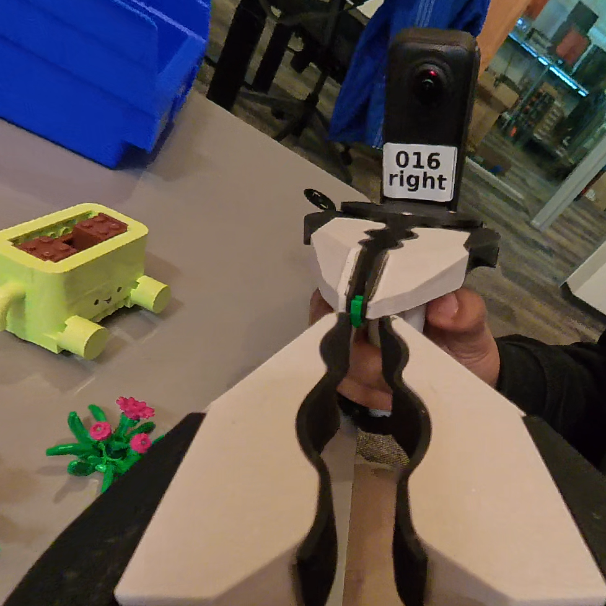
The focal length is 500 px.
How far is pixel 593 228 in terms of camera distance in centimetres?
441.5

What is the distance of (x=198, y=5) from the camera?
48.6 cm

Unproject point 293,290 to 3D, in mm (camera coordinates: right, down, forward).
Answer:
(-2, -5, 372)

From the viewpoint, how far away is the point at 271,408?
96 mm

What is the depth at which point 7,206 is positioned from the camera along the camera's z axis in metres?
0.304

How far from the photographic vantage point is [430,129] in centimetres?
26.2

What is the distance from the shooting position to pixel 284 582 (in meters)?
0.064

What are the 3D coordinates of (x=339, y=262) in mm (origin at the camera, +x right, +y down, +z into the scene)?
(14, -11, 163)

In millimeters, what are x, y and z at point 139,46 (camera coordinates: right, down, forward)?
(-86, -139, 320)

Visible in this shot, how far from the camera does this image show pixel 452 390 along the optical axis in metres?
0.097

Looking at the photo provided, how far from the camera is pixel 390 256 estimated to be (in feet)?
0.526

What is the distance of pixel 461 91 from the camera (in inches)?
9.81

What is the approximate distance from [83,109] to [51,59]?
29 millimetres

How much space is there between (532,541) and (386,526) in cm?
20.8
